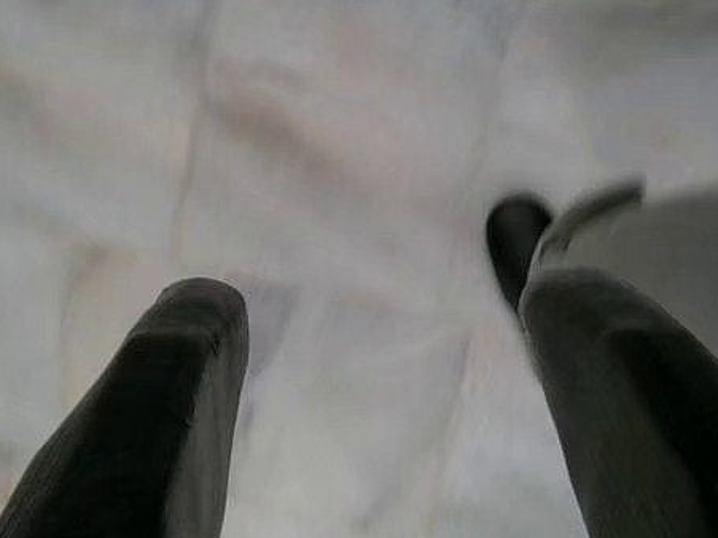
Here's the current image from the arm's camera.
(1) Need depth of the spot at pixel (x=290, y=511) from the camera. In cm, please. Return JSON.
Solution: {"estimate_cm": 70.3}
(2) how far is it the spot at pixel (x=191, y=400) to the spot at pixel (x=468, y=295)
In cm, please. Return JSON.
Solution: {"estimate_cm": 58.6}
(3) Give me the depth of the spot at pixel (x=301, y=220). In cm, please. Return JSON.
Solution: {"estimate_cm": 65.2}
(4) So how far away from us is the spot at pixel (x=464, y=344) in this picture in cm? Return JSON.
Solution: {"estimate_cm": 64.6}
